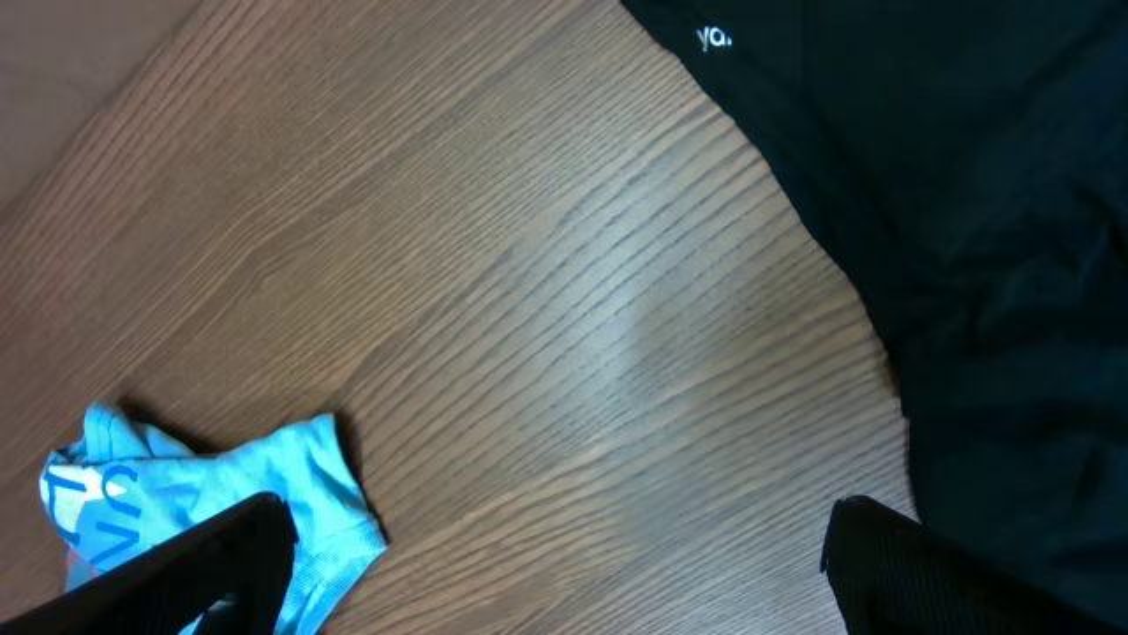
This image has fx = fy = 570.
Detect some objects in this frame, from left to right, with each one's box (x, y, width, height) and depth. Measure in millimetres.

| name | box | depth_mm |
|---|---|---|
| blue cloth | [41, 404, 345, 231] | 389 |
| black cloth | [622, 0, 506, 628] | 258 |

